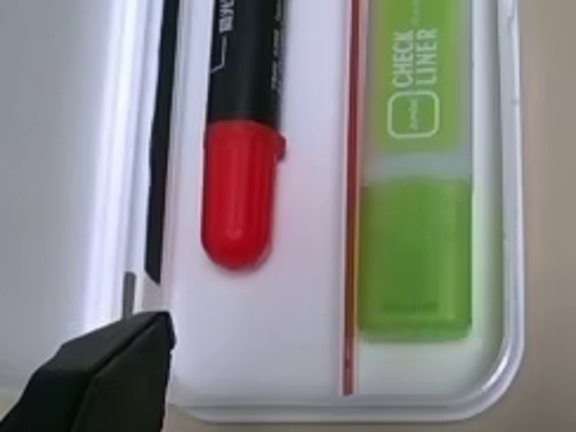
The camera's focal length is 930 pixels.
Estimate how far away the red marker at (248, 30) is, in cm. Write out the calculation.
Real size ≈ 1.6 cm
Endpoints: (212, 29), (281, 32)
Size in pixels = √((281 − 212)² + (32 − 29)²) = 69 px
Depth = focal length × real size ÷ size in pixels = 930 × 1.6 ÷ 69 = 21.6 cm
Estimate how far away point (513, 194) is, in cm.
21.4
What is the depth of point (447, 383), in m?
0.21
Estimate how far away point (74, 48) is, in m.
0.21
